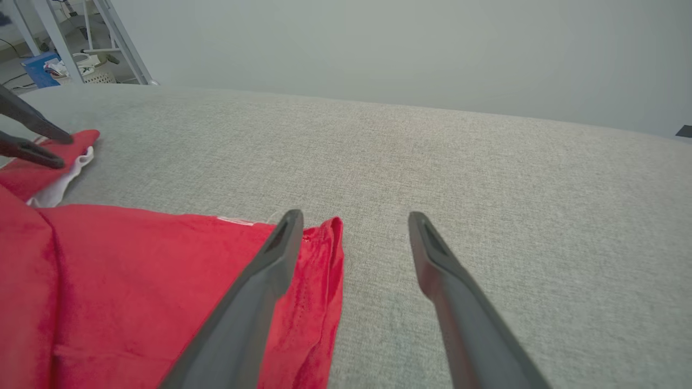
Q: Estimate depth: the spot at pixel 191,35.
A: 57.4 centimetres.
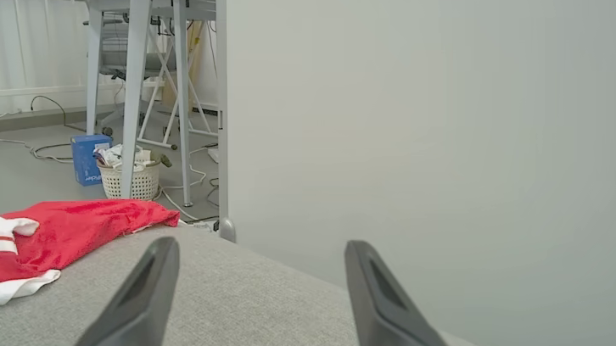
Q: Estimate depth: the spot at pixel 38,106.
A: 276.0 centimetres.
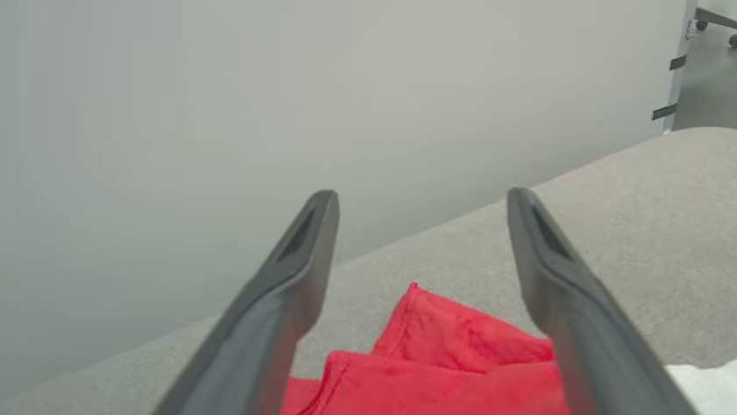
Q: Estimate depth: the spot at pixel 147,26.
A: 45.6 centimetres.
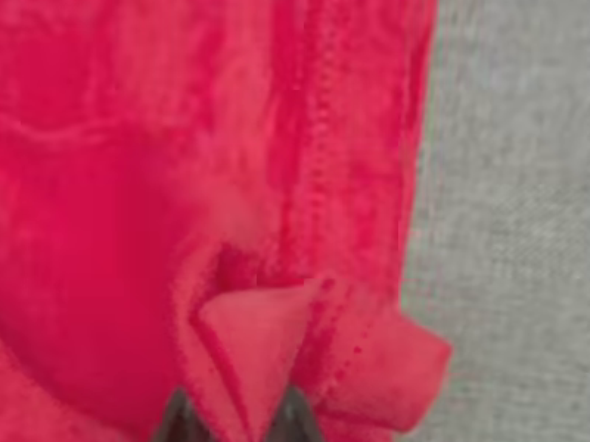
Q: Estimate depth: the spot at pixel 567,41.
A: 14.4 centimetres.
